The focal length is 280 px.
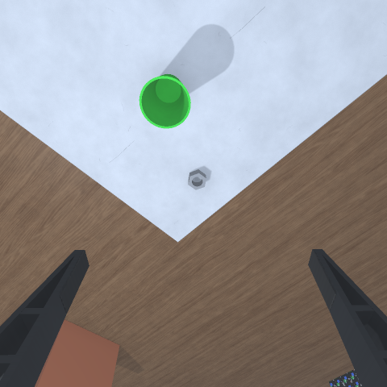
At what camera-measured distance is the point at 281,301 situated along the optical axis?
209.6cm

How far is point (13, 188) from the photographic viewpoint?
1.524 meters

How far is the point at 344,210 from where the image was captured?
168.1 cm

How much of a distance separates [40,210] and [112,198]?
0.415 m

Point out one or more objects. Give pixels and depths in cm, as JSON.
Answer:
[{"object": "cup", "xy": [165, 102], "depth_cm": 46.5}, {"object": "nut", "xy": [199, 184], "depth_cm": 54.0}]

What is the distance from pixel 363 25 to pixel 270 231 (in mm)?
1437

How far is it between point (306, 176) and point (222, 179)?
1.168 metres

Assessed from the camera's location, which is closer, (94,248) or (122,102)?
(122,102)

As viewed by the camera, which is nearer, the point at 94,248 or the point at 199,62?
the point at 199,62

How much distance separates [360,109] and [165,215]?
4.244 ft

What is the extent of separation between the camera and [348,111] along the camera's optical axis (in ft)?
4.500

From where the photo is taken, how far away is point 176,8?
0.403 m

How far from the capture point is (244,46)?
431mm

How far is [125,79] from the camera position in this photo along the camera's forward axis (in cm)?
44.9

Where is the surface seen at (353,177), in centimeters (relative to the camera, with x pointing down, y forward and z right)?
(-9.2, 156.7, 93.5)

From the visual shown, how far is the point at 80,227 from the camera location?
1.669 metres

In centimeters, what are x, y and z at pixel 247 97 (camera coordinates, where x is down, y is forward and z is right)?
(-16.4, 47.0, 9.4)
